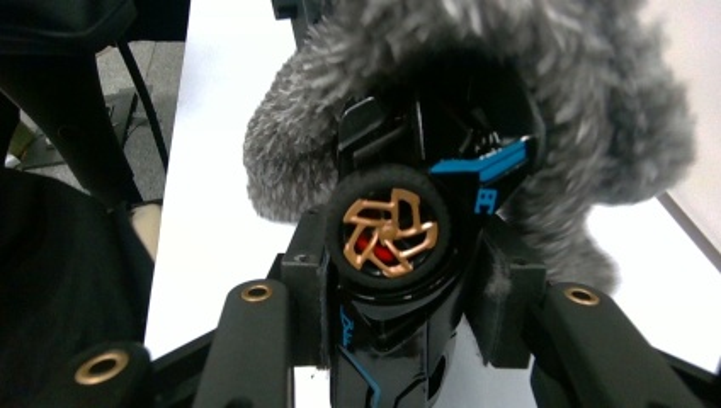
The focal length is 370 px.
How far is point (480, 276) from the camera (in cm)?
8.1
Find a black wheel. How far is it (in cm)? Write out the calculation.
Pixel: (388, 216)
Edge pixels: (387, 165), (387, 289)
Apparent size = 289 − 165 = 124 px
Actual size ≈ 2.5 cm
Depth = focal length × actual size / apparent size = 370 × 2.5 / 124 = 7.5 cm
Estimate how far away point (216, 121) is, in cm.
26.9
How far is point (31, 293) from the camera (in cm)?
24.8
